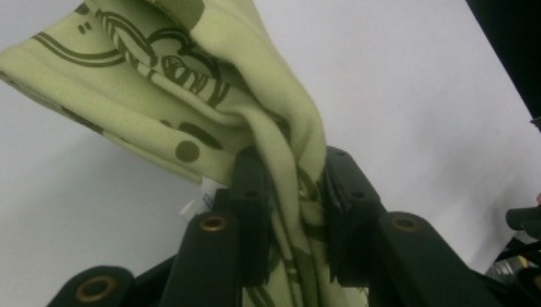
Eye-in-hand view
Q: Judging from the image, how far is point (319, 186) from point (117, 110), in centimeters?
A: ~6.2 centimeters
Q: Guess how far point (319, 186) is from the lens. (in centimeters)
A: ~9.4 centimeters
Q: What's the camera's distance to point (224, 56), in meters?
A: ~0.088 meters
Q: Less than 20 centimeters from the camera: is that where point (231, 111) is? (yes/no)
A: Yes
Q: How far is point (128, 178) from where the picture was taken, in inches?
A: ~8.9 inches
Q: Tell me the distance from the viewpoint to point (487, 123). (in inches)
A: ~16.6 inches
